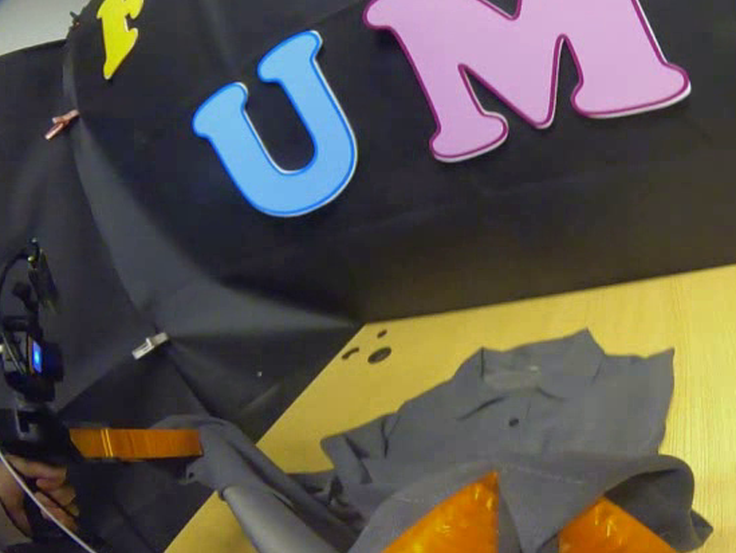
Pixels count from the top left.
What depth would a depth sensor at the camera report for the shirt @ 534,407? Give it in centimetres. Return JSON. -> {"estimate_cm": 47.5}
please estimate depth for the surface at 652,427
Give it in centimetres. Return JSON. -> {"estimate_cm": 31.8}
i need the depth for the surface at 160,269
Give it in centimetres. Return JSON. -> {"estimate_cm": 98.6}
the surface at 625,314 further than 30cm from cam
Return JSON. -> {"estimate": true}
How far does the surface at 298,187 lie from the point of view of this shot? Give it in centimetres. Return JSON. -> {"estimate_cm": 71.0}
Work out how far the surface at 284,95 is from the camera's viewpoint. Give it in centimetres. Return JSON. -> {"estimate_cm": 61.0}
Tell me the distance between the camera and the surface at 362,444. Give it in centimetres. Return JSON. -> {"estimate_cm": 56.7}
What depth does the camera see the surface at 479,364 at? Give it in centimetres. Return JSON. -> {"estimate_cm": 60.0}
